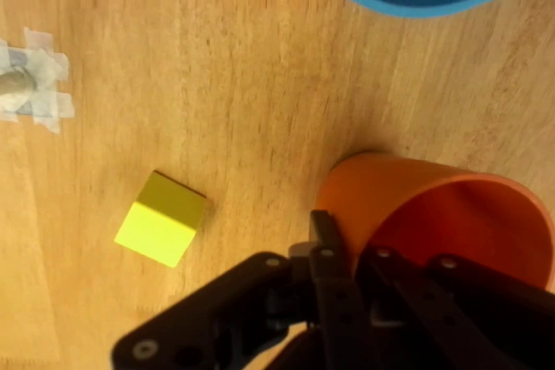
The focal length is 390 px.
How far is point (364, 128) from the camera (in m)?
0.198
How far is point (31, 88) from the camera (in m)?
0.186
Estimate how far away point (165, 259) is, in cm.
20.2
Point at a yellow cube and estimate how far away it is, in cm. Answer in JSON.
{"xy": [156, 232], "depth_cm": 19.4}
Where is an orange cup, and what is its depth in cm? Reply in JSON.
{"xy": [426, 208], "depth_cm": 20.2}
